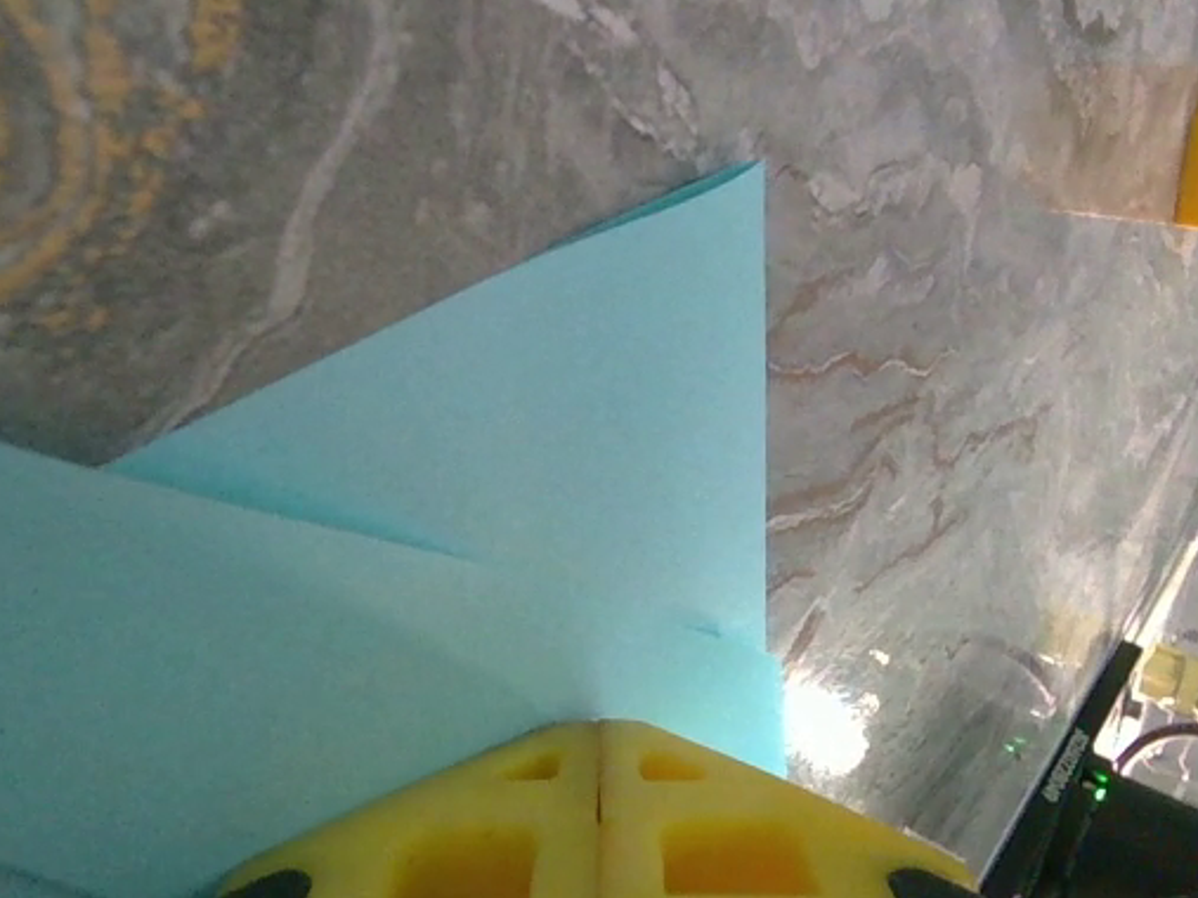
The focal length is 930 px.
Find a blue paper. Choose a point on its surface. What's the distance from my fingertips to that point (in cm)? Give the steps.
Where the fingertips would meet: pixel (591, 775), depth ≈ 9.3 cm
Blue paper: pixel (98, 684), depth ≈ 5.3 cm
Forward = object depth - fingertip depth = 5.3 - 9.3 = -4.0 cm
Right of the fingertips ≈ -2.9 cm
Down from the fingertips ≈ -2.0 cm
Distance = sqrt(forward^2 + right^2 + down^2) = sqrt((-4.0)^2 + (-2.9)^2 + (-2.0)^2) = 5.3 cm
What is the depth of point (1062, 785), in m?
0.366
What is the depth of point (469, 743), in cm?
7.9
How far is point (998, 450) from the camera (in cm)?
18.4
